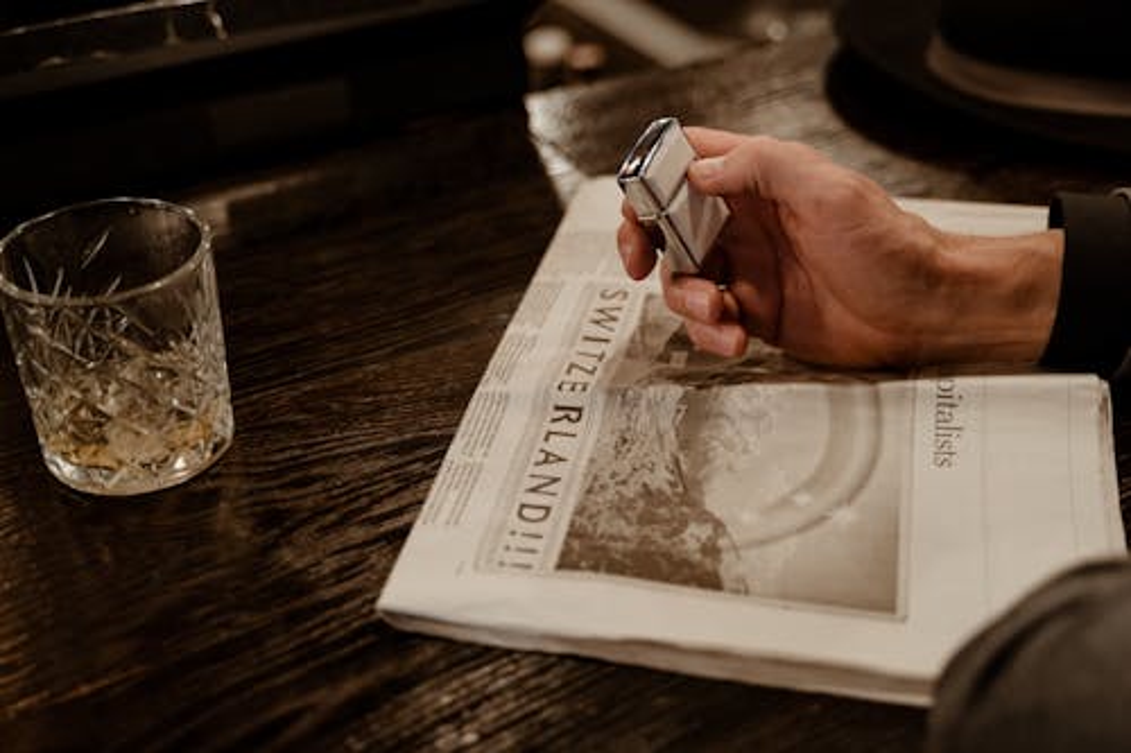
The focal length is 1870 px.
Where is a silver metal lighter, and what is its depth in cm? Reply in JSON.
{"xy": [670, 195], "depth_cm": 65.9}
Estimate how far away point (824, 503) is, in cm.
61.0
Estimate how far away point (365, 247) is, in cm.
78.6
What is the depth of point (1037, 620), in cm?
46.7
